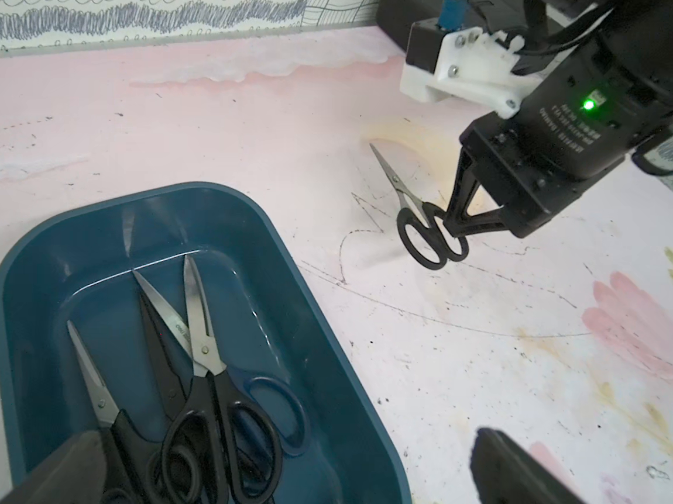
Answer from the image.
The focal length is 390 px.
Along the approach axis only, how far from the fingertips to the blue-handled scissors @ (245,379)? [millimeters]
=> around 134 mm
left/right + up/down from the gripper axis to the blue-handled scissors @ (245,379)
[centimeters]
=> 2.9 cm to the left, 11.5 cm down
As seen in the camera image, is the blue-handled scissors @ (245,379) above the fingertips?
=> yes
